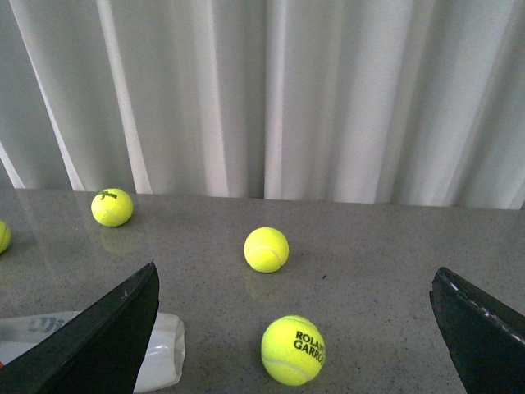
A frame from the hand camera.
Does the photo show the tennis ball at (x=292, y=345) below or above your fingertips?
below

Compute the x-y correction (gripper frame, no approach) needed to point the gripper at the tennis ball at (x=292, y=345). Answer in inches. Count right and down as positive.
0.8, 8.5

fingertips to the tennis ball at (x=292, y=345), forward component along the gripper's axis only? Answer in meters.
0.132

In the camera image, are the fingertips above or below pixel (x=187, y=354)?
above

